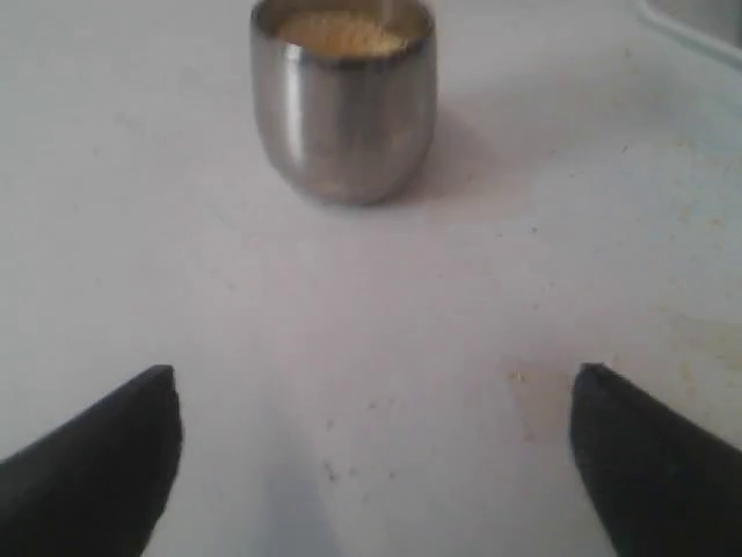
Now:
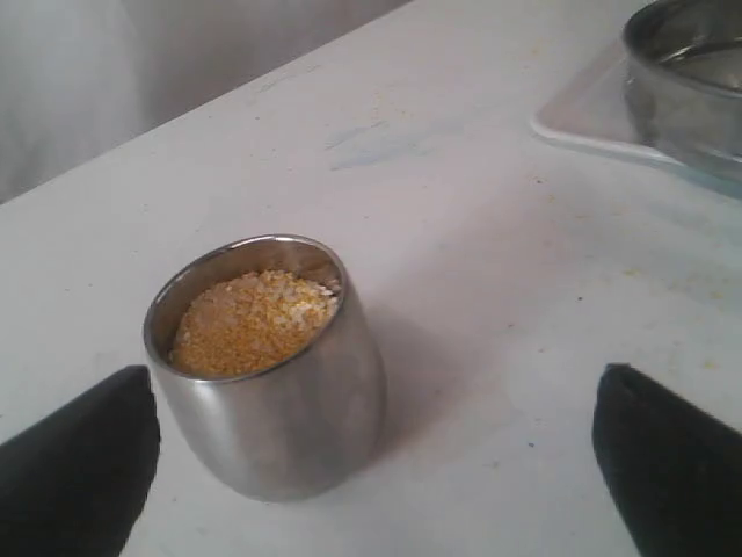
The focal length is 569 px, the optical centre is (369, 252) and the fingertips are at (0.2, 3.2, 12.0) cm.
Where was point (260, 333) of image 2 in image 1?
[344, 50]
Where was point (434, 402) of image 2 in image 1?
[464, 182]
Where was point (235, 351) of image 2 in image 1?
[322, 51]
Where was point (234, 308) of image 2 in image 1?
[326, 33]
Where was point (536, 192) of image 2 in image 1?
[623, 61]
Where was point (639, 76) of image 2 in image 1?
out of view
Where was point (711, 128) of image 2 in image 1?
out of view
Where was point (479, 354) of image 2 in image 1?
[516, 163]
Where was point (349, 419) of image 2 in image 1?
[396, 143]
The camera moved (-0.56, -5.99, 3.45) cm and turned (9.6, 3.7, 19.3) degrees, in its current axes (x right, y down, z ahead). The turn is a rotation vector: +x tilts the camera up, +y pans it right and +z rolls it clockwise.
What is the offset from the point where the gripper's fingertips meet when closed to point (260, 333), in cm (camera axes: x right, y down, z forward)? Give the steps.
Same point in image 1: (344, 50)
Lens distortion: small
Corrected for the turn = (344, 50) rotated by (-9.6, -3.7, -19.3) degrees = (262, 174)
Parallax in y = 174 - 333 = -159 px
Pixels from centre = 174 - 252 = -78 px
Depth = (focal length * move down - pixels from centre * move ahead) / parallax = (569 * (-5.99) - (-78) * 3.45) / (-159) = (-3408.31 - (-269.1)) / (-159) = -3139.21 / (-159) = 19.7 cm
Right of the camera = (x - centre x) * depth / focal length = (260 - 369) * 19.7 / 569 = -3.8 cm
Down from the camera = (y - centre y) * depth / focal length = (333 - 252) * 19.7 / 569 = 2.8 cm
From the fingertips = (right, down, depth) - fingertips = (-3.8, 2.8, 19.7) - (0.2, 3.2, 12.0) = (-4.0, -0.4, 7.7) cm
Between the fingers? no
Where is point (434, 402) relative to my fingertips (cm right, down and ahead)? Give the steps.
Same point in image 1: (464, 182)
Lens distortion: small
Corrected for the turn = (464, 182) rotated by (-9.6, -3.7, -19.3) degrees = (414, 255)
Parallax in y = 255 - 402 = -147 px
Pixels from centre = 255 - 252 = 3 px
Depth = (focal length * move down - pixels from centre * move ahead) / parallax = (569 * (-5.99) - 3 * 3.45) / (-147) = (-3408.31 - 10.35) / (-147) = -3418.66 / (-147) = 23.3 cm
Right of the camera = (x - centre x) * depth / focal length = (434 - 369) * 23.3 / 569 = 2.7 cm
Down from the camera = (y - centre y) * depth / focal length = (402 - 252) * 23.3 / 569 = 6.1 cm
From the fingertips = (right, down, depth) - fingertips = (2.7, 6.1, 23.3) - (0.2, 3.2, 12.0) = (2.5, 2.9, 11.3) cm
Between the fingers? no
